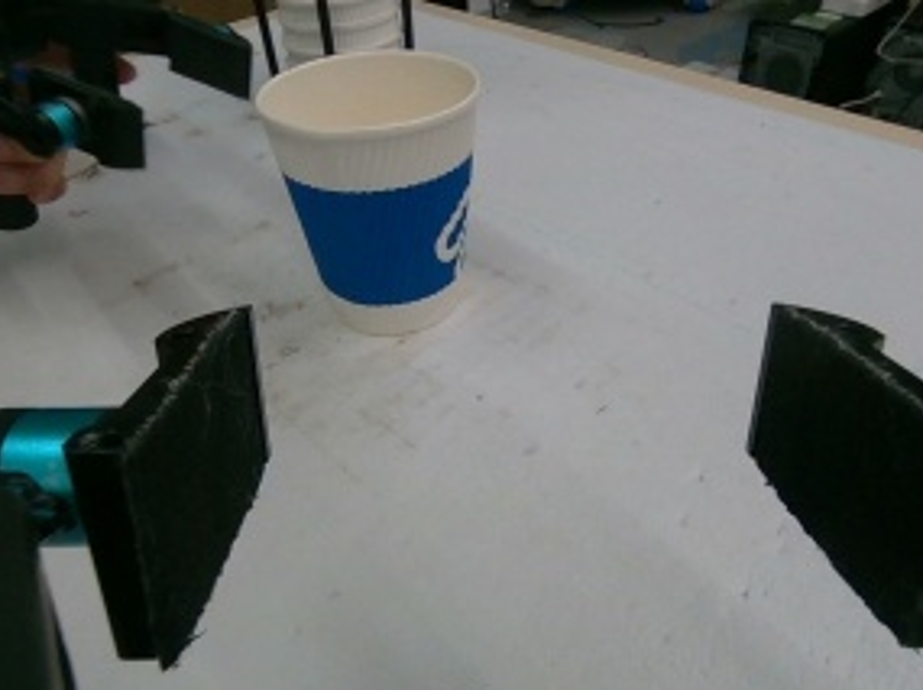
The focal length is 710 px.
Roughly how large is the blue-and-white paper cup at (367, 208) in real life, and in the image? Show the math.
Physical size ≈ 10.9 cm
Endpoints: (367, 53), (367, 332)
Size in pixels = 332 − 53 = 279 px
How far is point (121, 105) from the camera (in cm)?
23.5
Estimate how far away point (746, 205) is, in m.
0.348
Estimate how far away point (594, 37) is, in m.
2.551
